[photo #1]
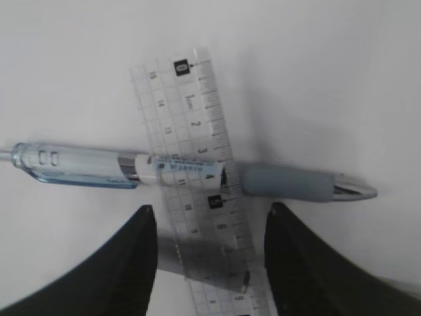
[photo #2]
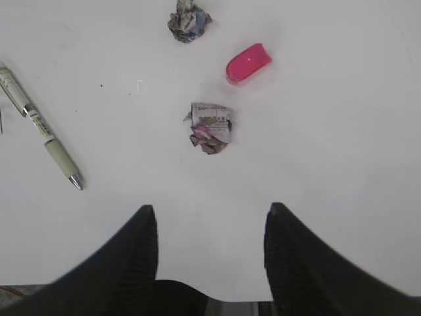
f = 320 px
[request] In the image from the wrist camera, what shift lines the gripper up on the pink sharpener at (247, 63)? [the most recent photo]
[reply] 3.4 cm to the right / 2.7 cm up
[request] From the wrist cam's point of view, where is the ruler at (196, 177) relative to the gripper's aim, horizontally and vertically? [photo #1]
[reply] 0.4 cm to the left / 1.3 cm up
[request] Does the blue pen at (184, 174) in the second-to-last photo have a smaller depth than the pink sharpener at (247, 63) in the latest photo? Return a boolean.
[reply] True
